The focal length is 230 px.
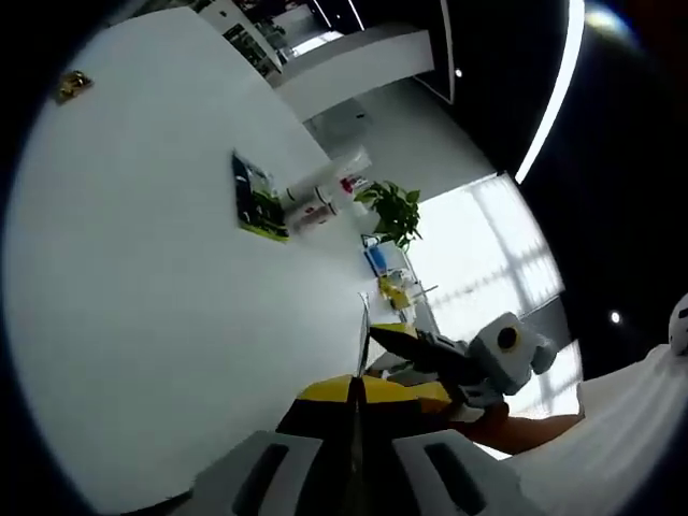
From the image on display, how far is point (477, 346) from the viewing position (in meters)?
0.208

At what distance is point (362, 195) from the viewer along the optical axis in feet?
4.073

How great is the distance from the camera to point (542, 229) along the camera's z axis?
6.891ft

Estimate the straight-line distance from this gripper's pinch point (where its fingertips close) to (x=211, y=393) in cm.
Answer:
11.3

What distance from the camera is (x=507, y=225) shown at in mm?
2242

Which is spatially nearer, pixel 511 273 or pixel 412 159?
pixel 511 273

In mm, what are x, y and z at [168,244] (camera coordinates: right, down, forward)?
(-156, -23, 142)

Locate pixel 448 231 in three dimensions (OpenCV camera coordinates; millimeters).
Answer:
(1092, -473, 2450)

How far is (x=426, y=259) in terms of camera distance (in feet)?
8.169

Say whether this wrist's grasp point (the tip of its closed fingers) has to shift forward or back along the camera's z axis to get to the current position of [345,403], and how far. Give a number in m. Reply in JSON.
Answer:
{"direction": "back", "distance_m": 0.046}

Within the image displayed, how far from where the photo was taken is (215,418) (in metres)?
0.119

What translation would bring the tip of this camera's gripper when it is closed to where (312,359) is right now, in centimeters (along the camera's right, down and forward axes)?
(-5.4, 6.5, 16.0)

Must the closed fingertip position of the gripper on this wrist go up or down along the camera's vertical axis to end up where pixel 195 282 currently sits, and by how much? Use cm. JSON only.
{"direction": "up", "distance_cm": 4.2}

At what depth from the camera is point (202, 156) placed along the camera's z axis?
0.214 metres

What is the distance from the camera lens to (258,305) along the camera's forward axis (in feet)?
0.763

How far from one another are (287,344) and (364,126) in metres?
3.376

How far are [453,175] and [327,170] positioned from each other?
104.76 inches

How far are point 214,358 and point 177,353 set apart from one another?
0.035 m

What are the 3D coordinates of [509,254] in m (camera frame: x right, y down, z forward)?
(1.804, -0.214, 2.211)

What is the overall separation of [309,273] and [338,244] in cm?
27.1

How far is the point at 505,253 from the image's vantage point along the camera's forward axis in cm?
222.4

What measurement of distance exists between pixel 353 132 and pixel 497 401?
134.61 inches

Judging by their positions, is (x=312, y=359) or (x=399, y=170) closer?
(x=312, y=359)

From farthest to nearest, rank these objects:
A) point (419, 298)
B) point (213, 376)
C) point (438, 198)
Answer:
point (438, 198), point (419, 298), point (213, 376)

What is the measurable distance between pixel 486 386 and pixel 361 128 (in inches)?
134.81

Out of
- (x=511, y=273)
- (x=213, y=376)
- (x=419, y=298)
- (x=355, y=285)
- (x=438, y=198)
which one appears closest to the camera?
(x=213, y=376)

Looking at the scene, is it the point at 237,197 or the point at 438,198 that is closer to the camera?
the point at 237,197
